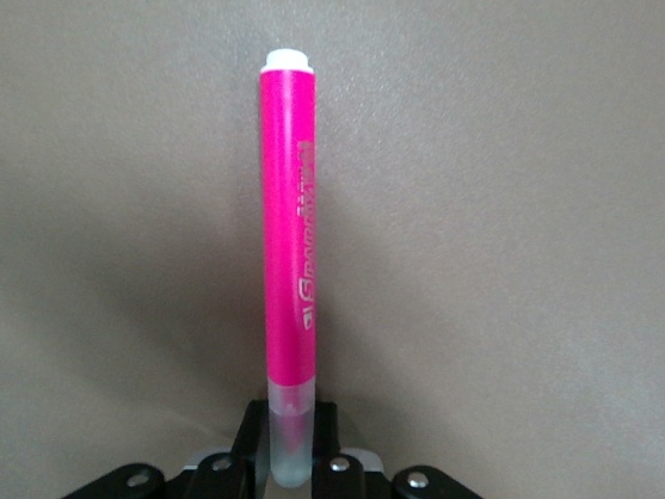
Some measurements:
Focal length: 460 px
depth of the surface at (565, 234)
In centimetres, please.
14.8 centimetres.
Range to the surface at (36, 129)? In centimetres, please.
12.5 centimetres.
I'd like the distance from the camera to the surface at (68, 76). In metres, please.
0.123 metres.
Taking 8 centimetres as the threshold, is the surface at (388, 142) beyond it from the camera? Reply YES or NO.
YES.
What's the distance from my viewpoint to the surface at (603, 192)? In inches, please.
5.8 inches.
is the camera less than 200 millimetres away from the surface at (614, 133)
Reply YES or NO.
YES.
